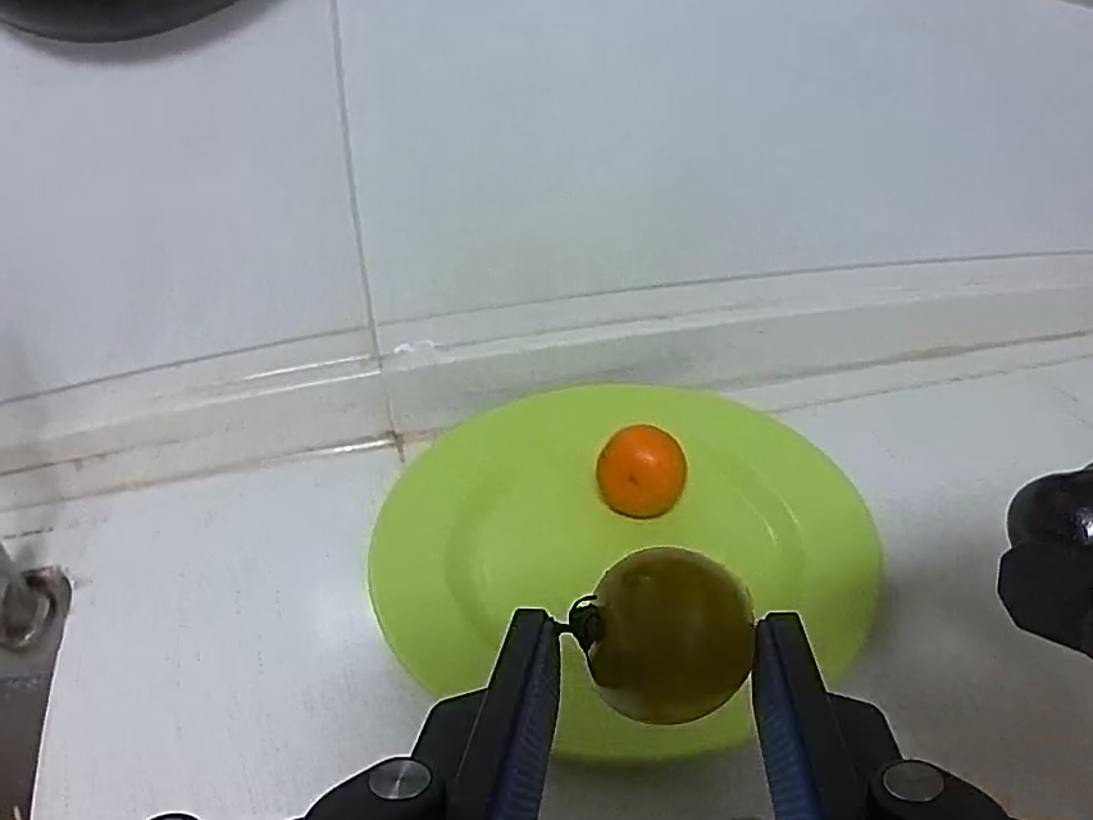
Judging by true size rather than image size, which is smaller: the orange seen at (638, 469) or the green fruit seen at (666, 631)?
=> the green fruit
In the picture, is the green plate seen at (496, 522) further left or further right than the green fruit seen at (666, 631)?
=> left
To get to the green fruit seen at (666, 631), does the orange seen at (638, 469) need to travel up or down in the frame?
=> down
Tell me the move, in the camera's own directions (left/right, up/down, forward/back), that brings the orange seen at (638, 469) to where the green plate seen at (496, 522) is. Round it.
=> left by 7 centimetres; down by 2 centimetres; forward by 1 centimetre
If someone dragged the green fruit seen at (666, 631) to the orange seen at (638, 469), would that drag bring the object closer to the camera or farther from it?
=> farther
